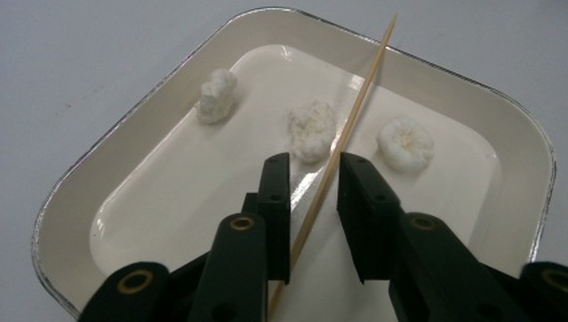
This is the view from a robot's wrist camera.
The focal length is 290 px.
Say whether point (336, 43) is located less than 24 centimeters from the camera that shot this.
yep

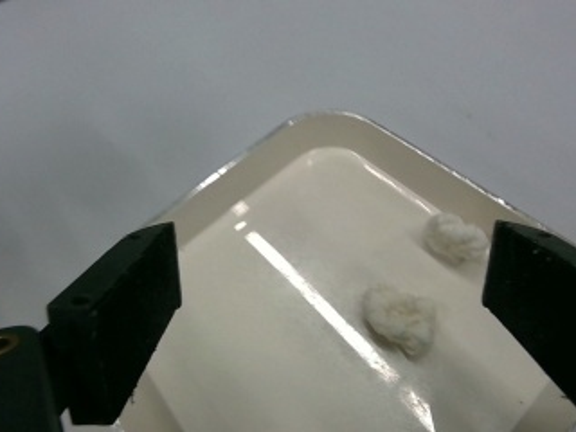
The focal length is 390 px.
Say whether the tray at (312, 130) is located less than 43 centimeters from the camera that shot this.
yep

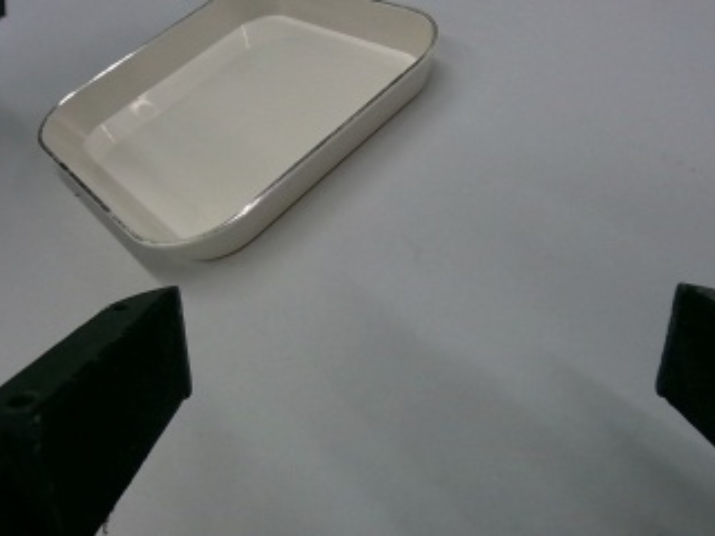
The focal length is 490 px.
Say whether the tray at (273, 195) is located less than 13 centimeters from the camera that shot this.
nope

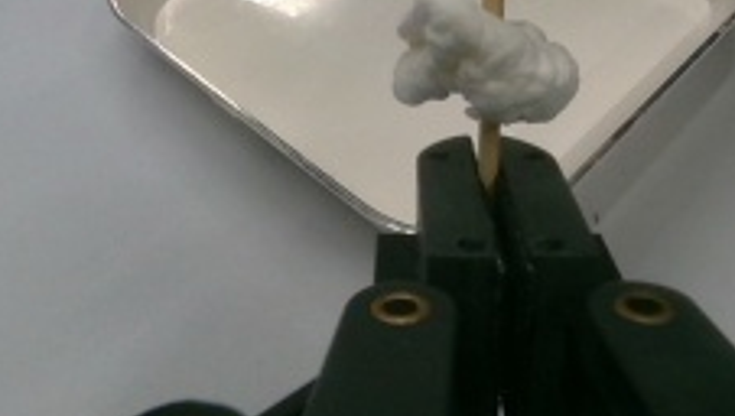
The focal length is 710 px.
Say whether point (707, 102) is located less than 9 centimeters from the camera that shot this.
nope

